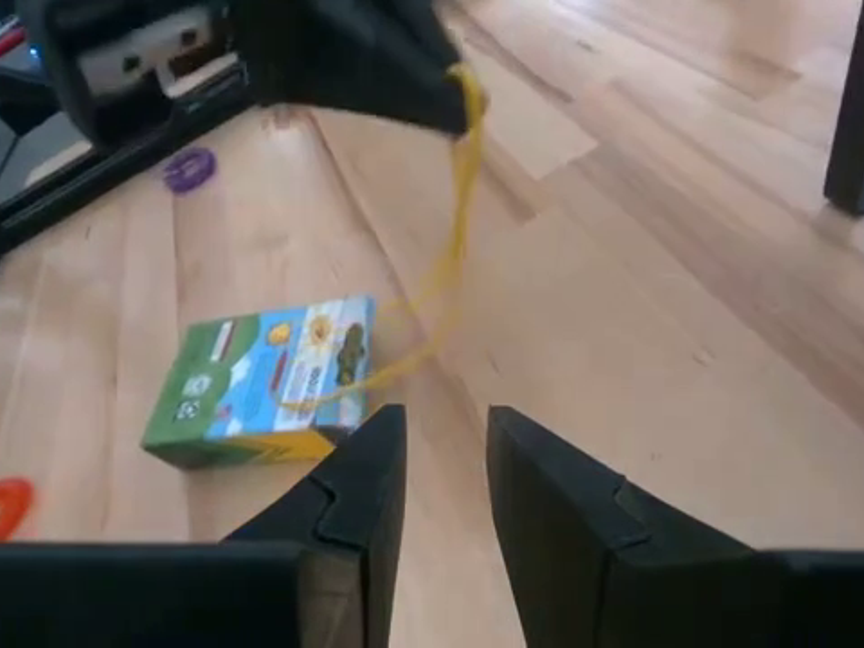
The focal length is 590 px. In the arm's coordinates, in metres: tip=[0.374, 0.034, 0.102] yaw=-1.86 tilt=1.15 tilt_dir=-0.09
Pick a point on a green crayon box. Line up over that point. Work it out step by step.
Green crayon box: at (261, 382)
Going straight down, the gripper lands at: (576, 608)
Offset right in the picture ≈ -0.119 m
Offset up in the picture ≈ 0.104 m
Picture right, in the arm's axes = (cos(yaw), sin(yaw)) = (cos(-1.86), sin(-1.86)) = (-0.285, -0.958)
Picture up, in the arm's axes = (-sin(yaw), cos(yaw)) = (0.958, -0.285)
Move = offset right × picture right + offset up × picture up = -0.119 × (-0.285, -0.958) + 0.104 × (0.958, -0.285) = (0.134, 0.084) m
Goal = tip + move = (0.374, 0.034) + (0.134, 0.084) = (0.508, 0.118) m
Length of the move = √(0.134² + 0.084²) = 0.158 m
Lined up before moving (within 0.02 m)? 0.158 ≥ 0.02, so no
